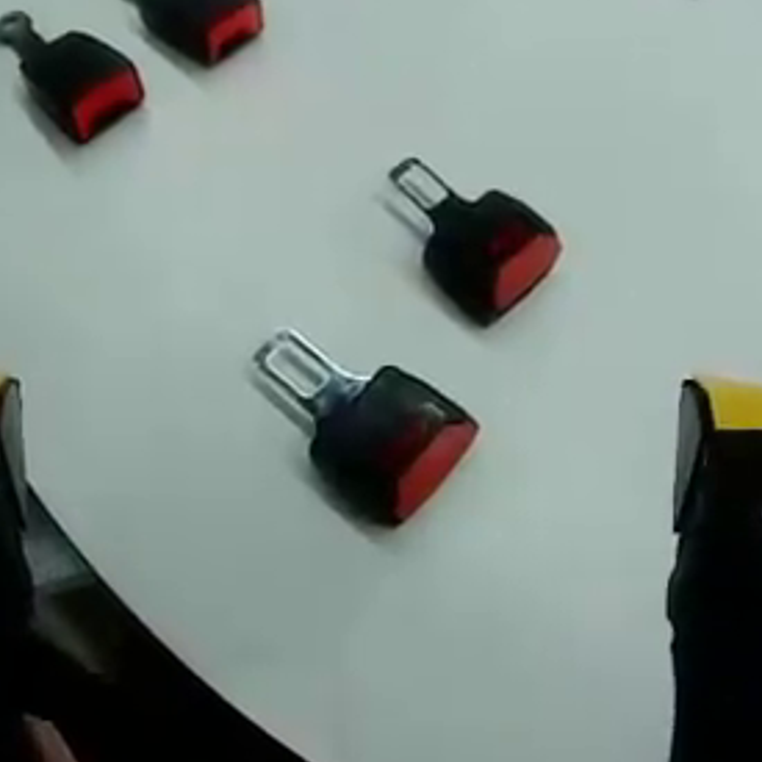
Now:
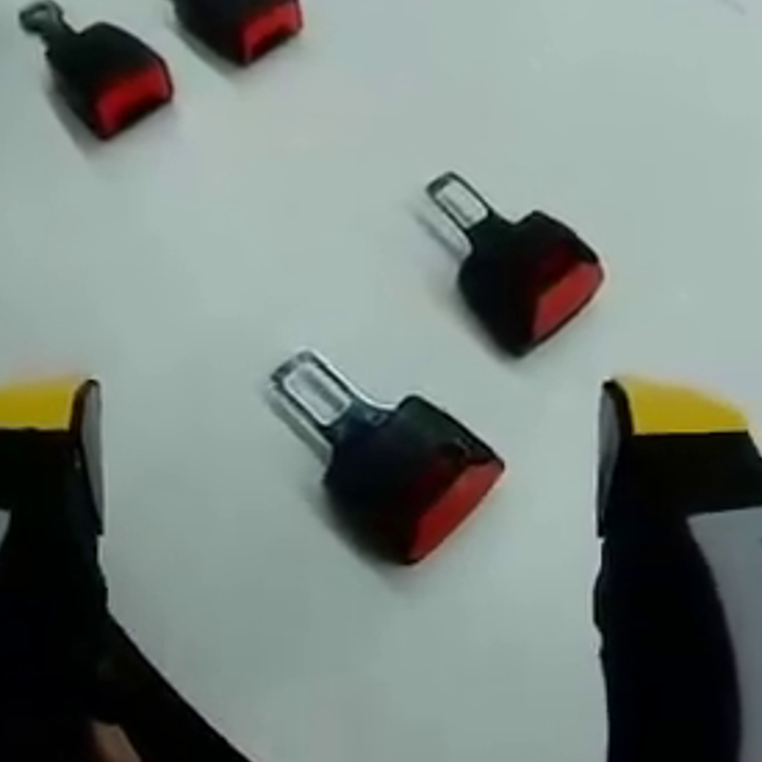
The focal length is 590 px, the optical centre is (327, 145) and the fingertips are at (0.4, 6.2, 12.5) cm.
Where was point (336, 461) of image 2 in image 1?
[320, 432]
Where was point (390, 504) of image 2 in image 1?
[372, 469]
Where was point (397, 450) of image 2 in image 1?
[376, 418]
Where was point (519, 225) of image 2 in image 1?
[477, 204]
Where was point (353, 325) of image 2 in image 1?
[326, 305]
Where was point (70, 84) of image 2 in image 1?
[44, 92]
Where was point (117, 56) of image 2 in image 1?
[89, 64]
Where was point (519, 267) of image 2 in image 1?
[480, 243]
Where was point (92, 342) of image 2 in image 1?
[77, 336]
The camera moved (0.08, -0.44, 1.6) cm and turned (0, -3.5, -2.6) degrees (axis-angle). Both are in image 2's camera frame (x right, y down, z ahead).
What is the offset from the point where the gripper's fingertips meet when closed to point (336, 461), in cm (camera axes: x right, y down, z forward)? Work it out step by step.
In image 1: (320, 432)
Lens distortion: too large to triangulate
Estimated depth ≈ 18.6 cm
Right of the camera ≈ 0.3 cm
Down from the camera ≈ 11.1 cm
Offset = (right, down, depth) − fingertips = (0.3, 11.1, 18.6) − (0.4, 6.2, 12.5) = (-0.1, 4.9, 6.1) cm
Is that point where the fingertips would close? no
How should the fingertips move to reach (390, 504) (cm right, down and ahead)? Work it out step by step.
In image 1: (372, 469)
Lens distortion: too large to triangulate
Estimated depth ≈ 16.9 cm
Right of the camera ≈ 2.1 cm
Down from the camera ≈ 12.0 cm
Offset = (right, down, depth) − fingertips = (2.1, 12.0, 16.9) − (0.4, 6.2, 12.5) = (1.7, 5.8, 4.4) cm
Is that point where the fingertips would close? no
